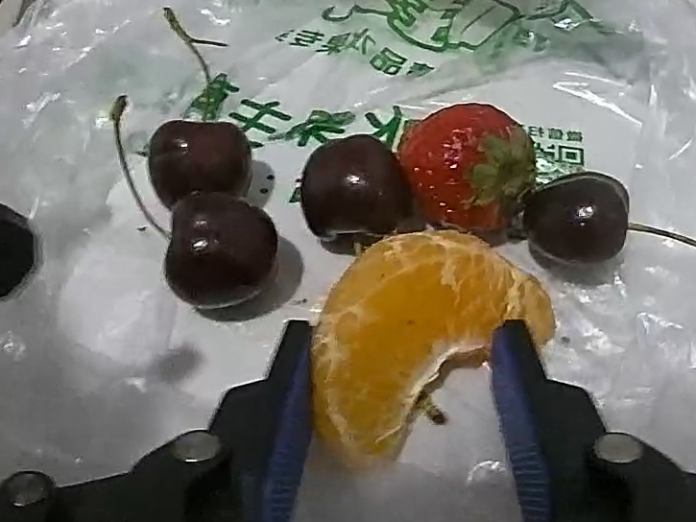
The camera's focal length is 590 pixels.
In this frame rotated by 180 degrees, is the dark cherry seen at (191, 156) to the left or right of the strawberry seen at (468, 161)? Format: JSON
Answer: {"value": "right"}
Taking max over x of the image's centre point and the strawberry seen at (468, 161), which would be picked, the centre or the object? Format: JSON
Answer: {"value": "the object"}
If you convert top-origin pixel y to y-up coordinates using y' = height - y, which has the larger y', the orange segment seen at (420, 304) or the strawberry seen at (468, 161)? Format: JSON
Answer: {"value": "the strawberry"}
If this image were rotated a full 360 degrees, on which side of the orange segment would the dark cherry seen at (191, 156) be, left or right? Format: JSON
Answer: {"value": "left"}
